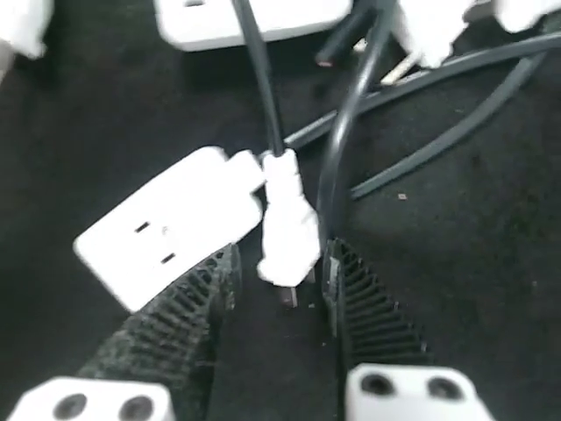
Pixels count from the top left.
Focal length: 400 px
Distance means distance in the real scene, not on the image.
(1) How far is the point at x=133, y=198 away from the point at x=216, y=379? Tell me briefly.
Solution: Around 3.0 in, point to point.
(2) How far from the camera would you say the point at x=417, y=17 is? Tell me briefly.
Solution: Maybe 4.1 in.
(3) What's the camera depth reading for the point at x=429, y=77? Tell me briefly.
Solution: Close to 4.7 in.
(4) Which is the closer of the two, the point at x=216, y=379 or the point at x=133, y=198? Tell me briefly.
Solution: The point at x=133, y=198, I think.
(5) Estimate the distance between the camera and the point at x=498, y=99. Tell me briefly.
Solution: Close to 4.8 in.
(6) From the camera, how far is the point at x=521, y=257? Tell me briefly.
Solution: Looks like 5.3 in.
(7) So how far away from us is the point at x=507, y=328 in this picture? Tell me briefly.
Solution: It's about 5.6 in away.
(8) From the point at x=417, y=17, how far is the point at x=429, y=77? Tell me briefly.
Solution: 0.8 in or so.
